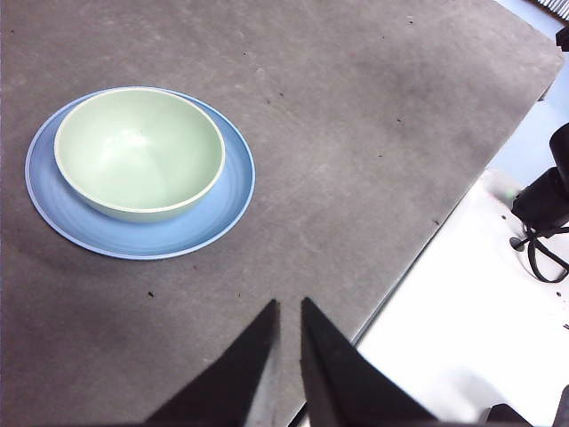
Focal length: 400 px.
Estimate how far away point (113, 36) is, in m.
0.49
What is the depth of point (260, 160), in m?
0.45
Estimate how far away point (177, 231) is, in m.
0.37
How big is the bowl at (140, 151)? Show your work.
Real size ≈ 13.3 cm
Edge pixels: (89, 98), (192, 205)
Size in pixels = √((192 - 89)² + (205 - 98)²) = 149 px
